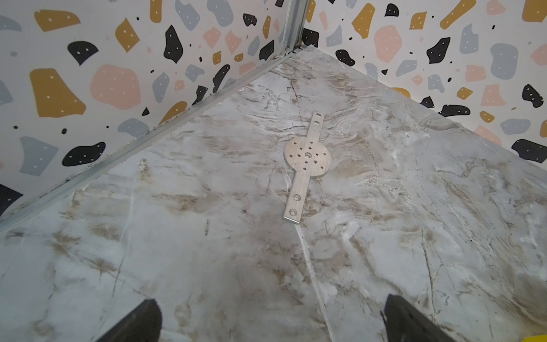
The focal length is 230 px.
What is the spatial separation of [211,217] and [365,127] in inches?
11.30

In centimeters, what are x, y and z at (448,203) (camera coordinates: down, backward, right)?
(4.2, -31.4, 24.4)

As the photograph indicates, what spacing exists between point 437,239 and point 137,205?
347mm

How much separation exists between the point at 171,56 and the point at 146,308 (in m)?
0.333

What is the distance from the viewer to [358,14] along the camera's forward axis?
47.3 centimetres

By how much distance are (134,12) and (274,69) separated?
0.236 m

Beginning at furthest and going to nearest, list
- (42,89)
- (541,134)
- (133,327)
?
(541,134), (42,89), (133,327)

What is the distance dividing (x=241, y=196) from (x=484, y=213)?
0.340m

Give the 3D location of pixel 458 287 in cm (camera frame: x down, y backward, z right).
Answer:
(11.9, -24.1, 20.2)

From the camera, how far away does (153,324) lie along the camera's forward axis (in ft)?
0.279

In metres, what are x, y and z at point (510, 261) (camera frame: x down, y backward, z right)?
(0.104, -0.275, 0.293)

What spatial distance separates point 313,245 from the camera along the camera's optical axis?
0.786 feet

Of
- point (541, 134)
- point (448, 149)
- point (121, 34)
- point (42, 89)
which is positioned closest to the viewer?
point (42, 89)

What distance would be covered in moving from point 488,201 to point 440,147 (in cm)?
10.3

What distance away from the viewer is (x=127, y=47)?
0.905 ft

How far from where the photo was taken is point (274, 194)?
271 millimetres

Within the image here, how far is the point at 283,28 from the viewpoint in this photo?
532 mm

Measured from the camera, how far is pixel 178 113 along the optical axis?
39.2cm

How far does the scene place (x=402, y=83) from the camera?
49.5 centimetres

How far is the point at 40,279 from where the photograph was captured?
0.590 ft

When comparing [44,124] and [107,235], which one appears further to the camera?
[44,124]

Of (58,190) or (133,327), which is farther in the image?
(58,190)

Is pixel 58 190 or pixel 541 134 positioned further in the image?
pixel 541 134
